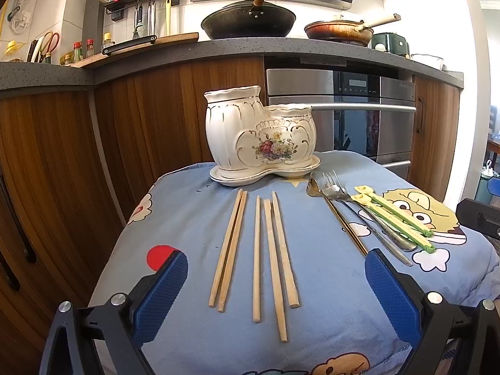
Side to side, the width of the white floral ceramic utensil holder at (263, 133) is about 6.6 in.
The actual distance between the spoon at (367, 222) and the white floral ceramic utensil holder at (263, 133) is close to 7.4 in.
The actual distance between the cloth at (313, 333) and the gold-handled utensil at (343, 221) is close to 5.6 in.
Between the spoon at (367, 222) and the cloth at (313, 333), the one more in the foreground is the cloth.
